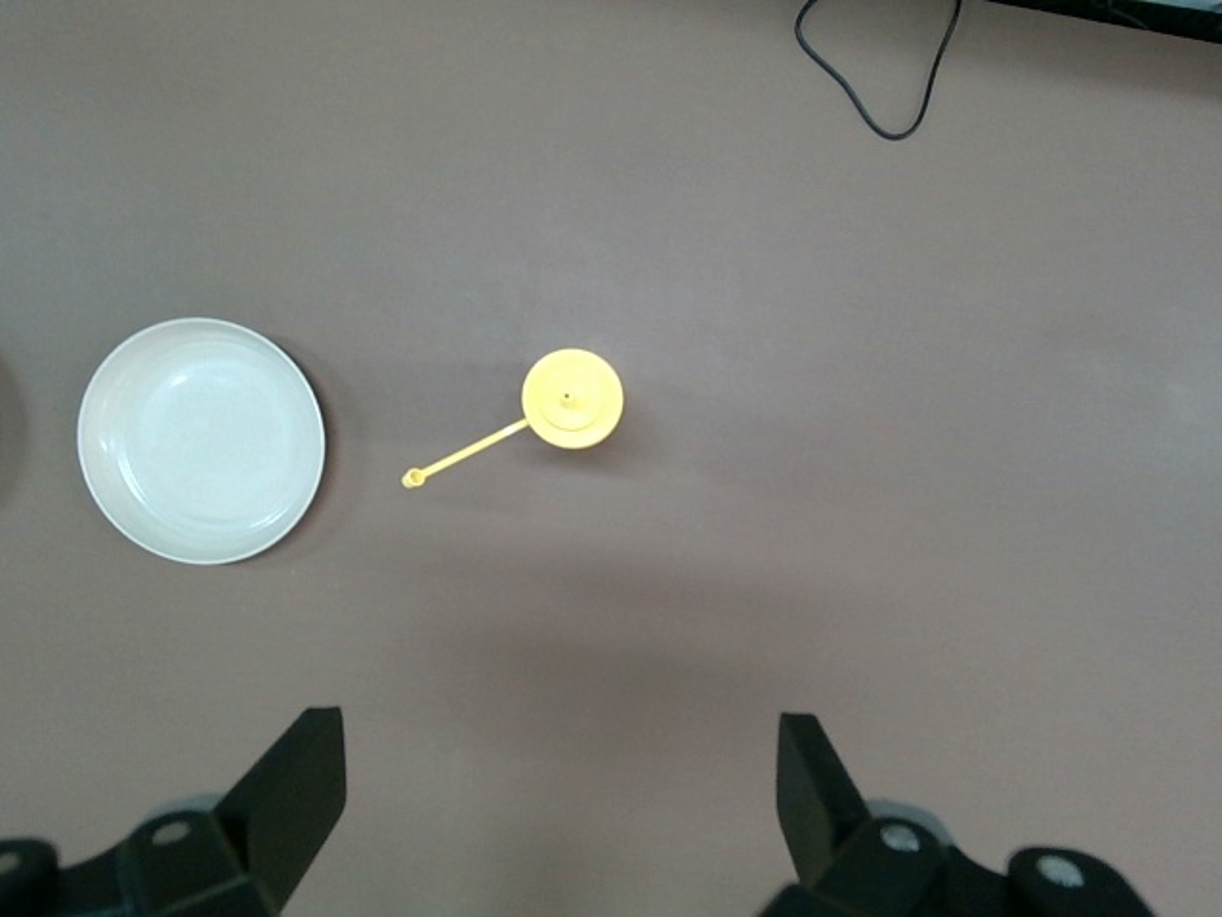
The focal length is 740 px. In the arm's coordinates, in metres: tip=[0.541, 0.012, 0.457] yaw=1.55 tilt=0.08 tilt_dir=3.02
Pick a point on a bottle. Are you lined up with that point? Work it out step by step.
Bottle: at (571, 400)
Spot straight below the gripper: (593, 513)
Offset right in the image: about -0.010 m
Offset up in the image: about 0.087 m
Image right, in the arm's axes = (cos(yaw), sin(yaw)) = (cos(1.55), sin(1.55)) = (0.021, 1.000)
Image up, in the arm's axes = (-sin(yaw), cos(yaw)) = (-1.000, 0.021)
Move = offset right * image right + offset up * image up = -0.010 * (0.021, 1.000) + 0.087 * (-1.000, 0.021) = (-0.087, -0.008) m
Goal = tip + move = (0.541, 0.012) + (-0.087, -0.008) = (0.454, 0.004) m
Length of the move = sqrt((-0.087)^2 + (-0.008)^2) = 0.087 m
Lined up (within 0.02 m)? 0.087 >= 0.02, so no
